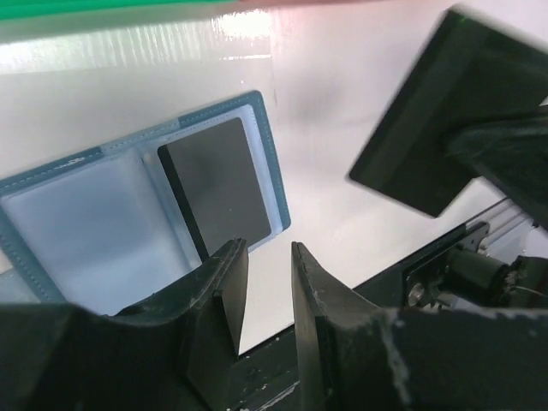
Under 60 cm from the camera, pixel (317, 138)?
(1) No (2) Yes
2

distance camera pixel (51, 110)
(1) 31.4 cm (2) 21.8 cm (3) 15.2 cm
3

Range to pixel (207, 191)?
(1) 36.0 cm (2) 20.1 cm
2

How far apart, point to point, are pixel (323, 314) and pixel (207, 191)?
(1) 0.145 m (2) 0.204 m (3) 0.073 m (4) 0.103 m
1

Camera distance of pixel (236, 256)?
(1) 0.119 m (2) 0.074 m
1

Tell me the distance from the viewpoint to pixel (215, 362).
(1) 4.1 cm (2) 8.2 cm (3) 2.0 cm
2

